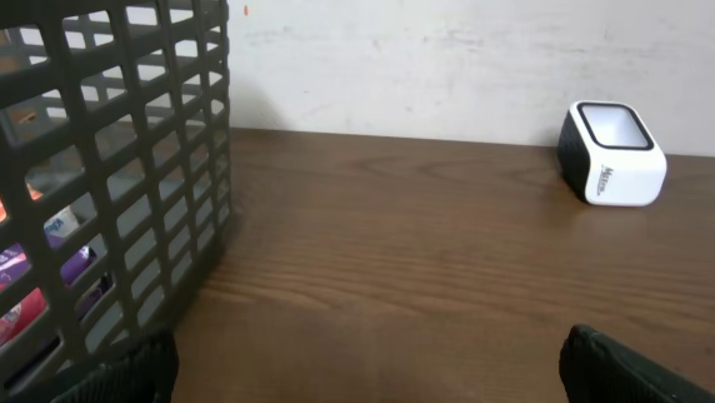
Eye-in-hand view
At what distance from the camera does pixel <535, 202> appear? The depth is 46.4 centimeters.
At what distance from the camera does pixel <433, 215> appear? The depth is 43.5 centimeters.
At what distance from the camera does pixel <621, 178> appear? The depth is 44.1 centimeters.
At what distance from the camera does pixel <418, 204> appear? The depth is 45.4 centimeters.
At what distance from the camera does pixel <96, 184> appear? The depth is 18.2 centimeters.
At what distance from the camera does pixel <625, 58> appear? The depth is 52.5 centimeters.
